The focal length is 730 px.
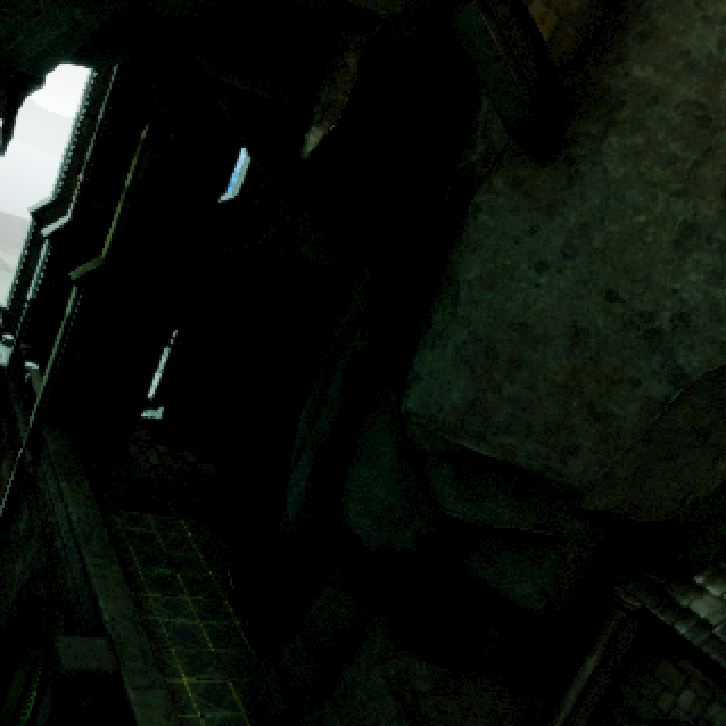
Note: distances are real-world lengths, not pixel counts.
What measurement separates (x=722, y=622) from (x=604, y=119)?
6219 mm

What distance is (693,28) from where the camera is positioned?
24.1 feet

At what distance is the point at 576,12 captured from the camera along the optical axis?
7520 millimetres

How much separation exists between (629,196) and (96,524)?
42.7 feet

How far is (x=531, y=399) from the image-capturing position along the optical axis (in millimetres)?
8512

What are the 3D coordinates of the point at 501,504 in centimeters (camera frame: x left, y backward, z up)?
(-169, -893, -175)

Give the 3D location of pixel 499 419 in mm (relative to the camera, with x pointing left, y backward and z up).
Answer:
(-1593, -8633, -693)

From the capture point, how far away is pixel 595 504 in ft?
27.8

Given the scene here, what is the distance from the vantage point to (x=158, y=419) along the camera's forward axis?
25445 mm

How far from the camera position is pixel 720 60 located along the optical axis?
23.7 ft

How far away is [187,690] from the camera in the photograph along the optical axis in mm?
13007

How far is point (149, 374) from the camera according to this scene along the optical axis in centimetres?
2068

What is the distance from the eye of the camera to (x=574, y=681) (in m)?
9.91

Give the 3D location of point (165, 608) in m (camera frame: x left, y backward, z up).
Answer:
(4.25, -15.15, -5.28)
